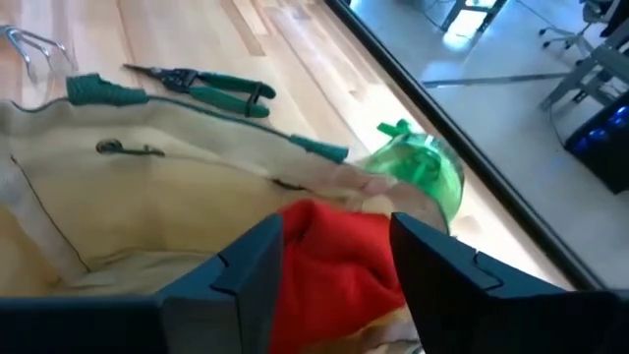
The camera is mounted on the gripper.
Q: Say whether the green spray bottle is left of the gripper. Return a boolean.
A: False
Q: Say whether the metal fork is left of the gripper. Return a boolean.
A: True
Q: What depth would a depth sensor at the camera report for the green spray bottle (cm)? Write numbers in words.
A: Twenty-six centimetres
